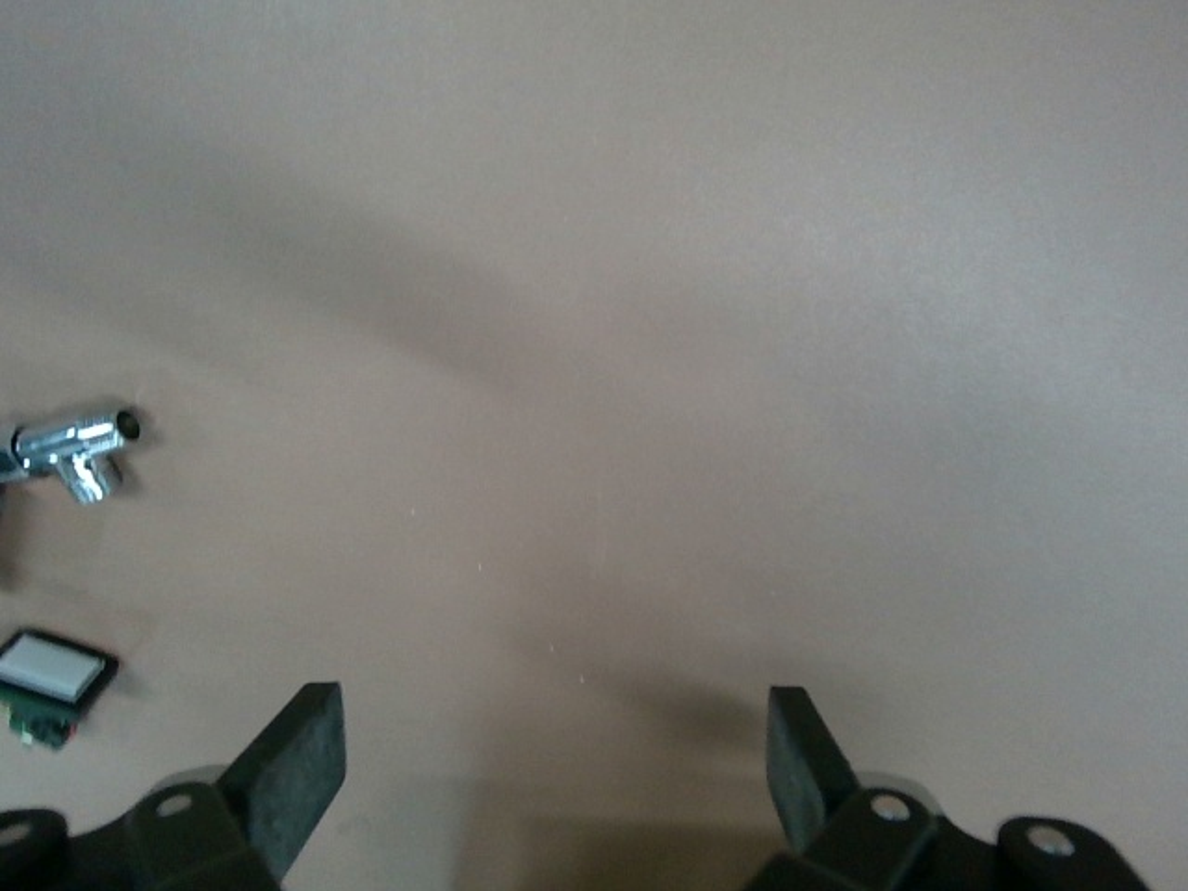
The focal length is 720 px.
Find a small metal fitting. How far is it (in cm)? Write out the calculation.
Location: (75, 448)
Edges: (70, 413), (70, 494)
Apparent size = 494 - 413 = 81 px
Real size ≈ 3.6 cm
Distance from the camera = focal length * real size / apparent size = 720 * 3.6 / 81 = 32.0 cm
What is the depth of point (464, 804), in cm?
41.8
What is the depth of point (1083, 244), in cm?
29.8
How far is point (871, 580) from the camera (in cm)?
36.1
